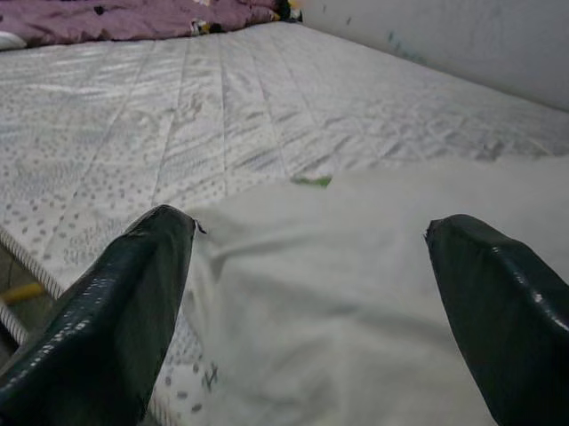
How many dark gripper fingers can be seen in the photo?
two
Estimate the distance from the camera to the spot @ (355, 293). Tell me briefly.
About 22.6cm.
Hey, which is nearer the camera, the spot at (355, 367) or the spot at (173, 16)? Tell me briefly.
the spot at (355, 367)
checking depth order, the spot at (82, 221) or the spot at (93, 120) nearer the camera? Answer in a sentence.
The spot at (82, 221) sits closer.
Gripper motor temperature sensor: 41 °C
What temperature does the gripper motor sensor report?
41 °C
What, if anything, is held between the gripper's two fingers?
nothing
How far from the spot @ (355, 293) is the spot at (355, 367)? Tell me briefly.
Roughly 4.7cm.
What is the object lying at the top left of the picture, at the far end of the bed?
a purple patterned blanket or cloth
